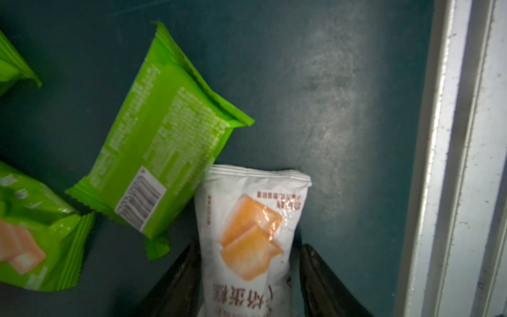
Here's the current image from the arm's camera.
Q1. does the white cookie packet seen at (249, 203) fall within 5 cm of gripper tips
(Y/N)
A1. Y

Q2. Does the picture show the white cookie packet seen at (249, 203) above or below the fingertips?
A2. above

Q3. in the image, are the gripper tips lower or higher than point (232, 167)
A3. lower

